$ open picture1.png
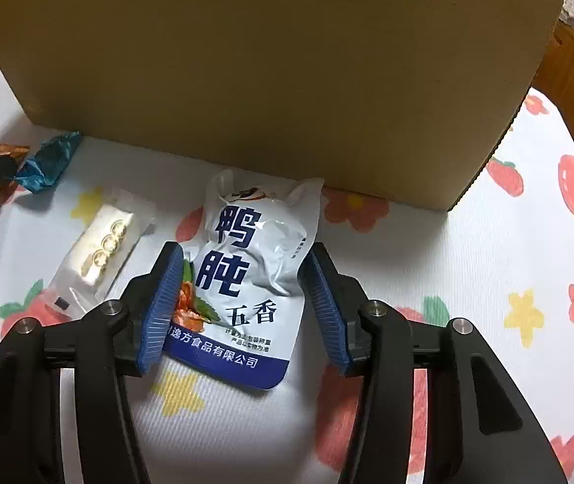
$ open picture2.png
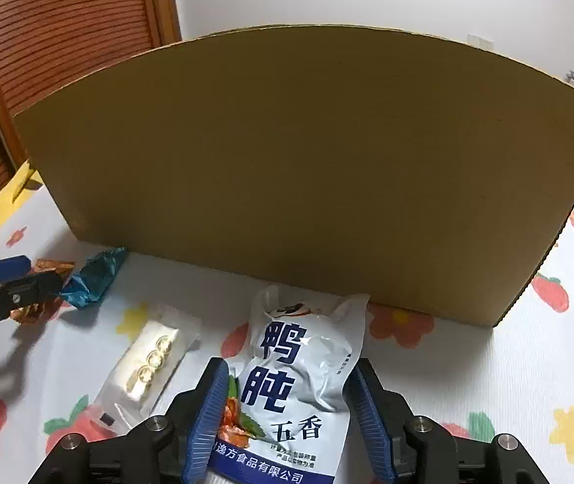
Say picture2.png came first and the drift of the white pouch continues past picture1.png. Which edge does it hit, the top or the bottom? the top
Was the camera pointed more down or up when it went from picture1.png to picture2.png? up
